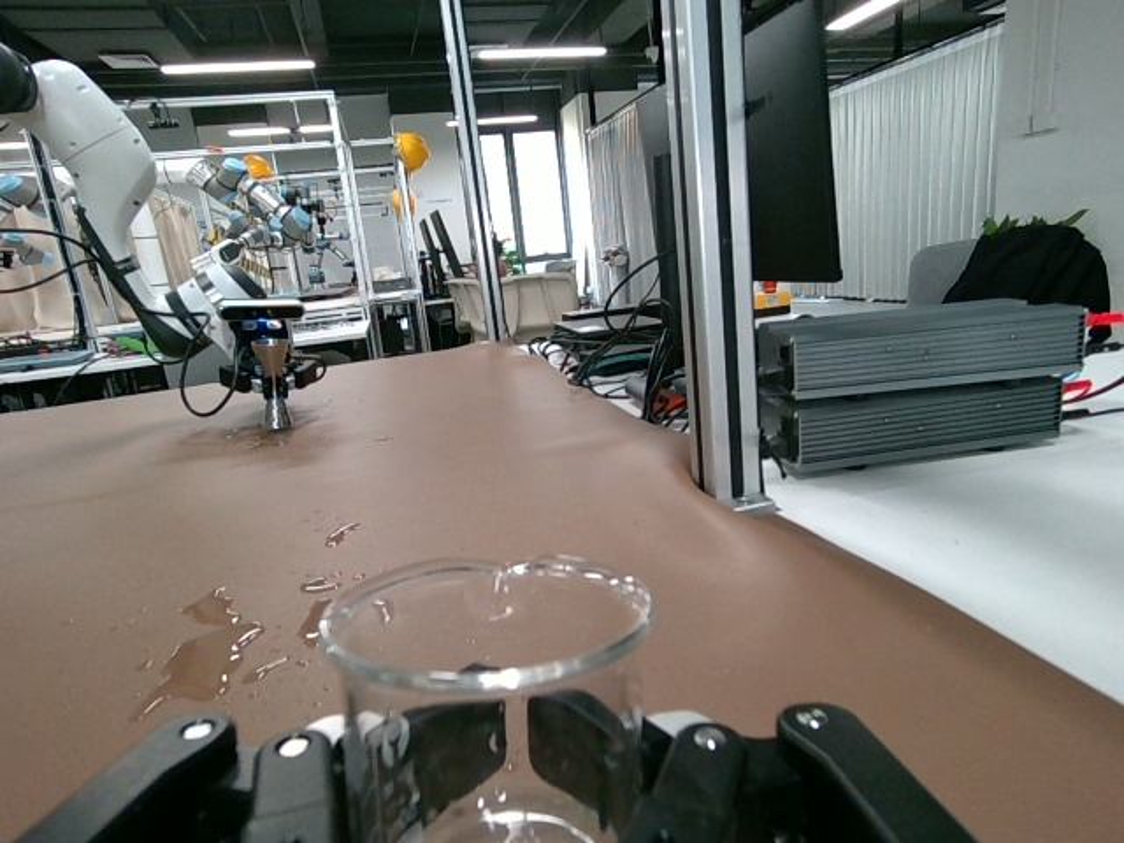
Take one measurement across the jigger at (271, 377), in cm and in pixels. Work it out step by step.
Real size ≈ 12.4 cm
Opposite edges: (270, 339), (274, 428)
Size in pixels = √((274 - 270)² + (428 - 339)²) = 89 px
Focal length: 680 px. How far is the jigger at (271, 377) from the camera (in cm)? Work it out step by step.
Depth = focal length × real size / size in pixels = 680 × 12.4 / 89 = 94.7 cm
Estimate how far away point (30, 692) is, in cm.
37.1
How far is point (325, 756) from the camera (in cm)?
10.8
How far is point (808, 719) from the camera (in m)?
0.10
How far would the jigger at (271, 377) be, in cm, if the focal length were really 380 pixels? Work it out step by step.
Depth = focal length × real size / size in pixels = 380 × 12.4 / 89 = 52.9 cm
